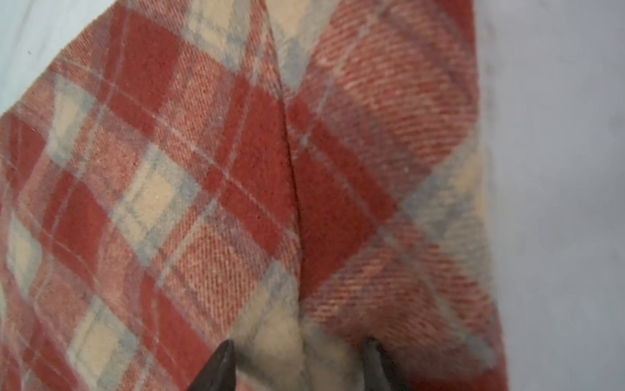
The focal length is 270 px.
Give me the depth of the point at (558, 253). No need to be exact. 76 millimeters
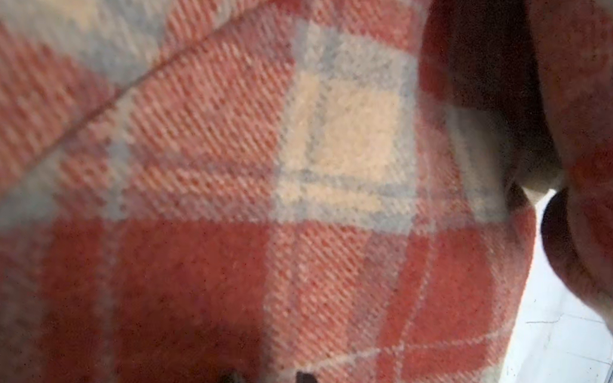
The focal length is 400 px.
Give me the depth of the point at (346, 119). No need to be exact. 101 millimeters
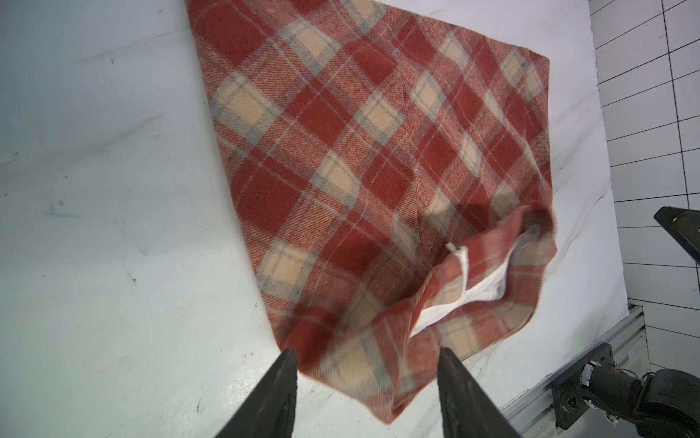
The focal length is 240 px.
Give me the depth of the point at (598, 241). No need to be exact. 507 millimeters
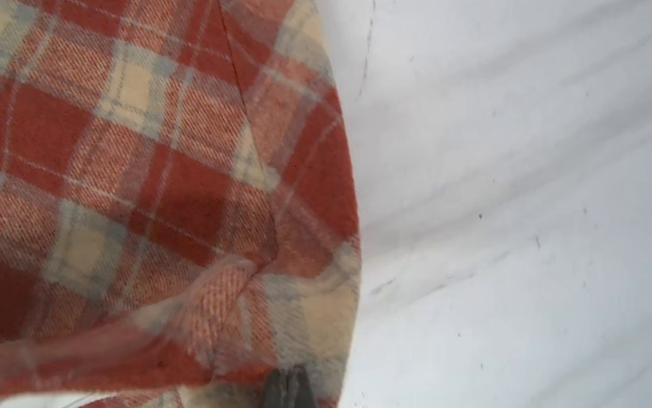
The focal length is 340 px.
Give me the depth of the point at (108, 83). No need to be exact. 169 millimeters
